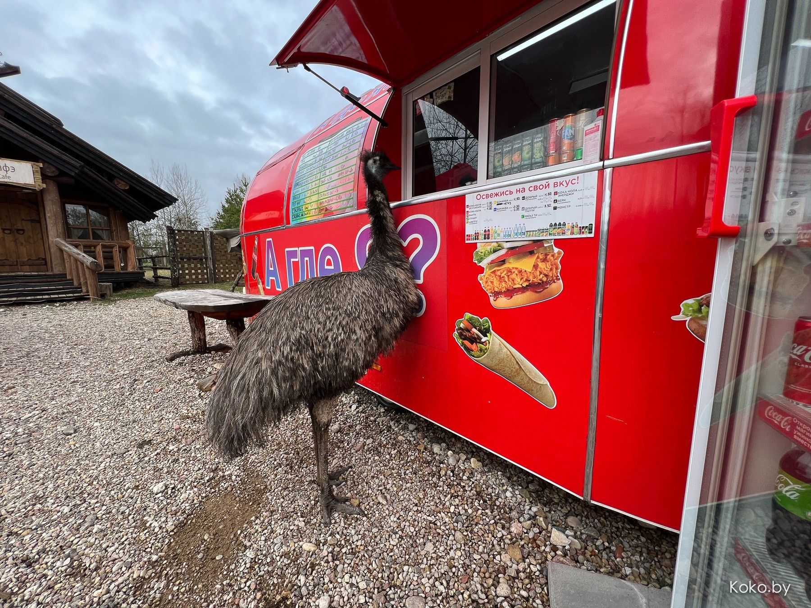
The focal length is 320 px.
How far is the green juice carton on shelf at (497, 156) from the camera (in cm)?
222.9
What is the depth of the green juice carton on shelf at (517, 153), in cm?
210.4
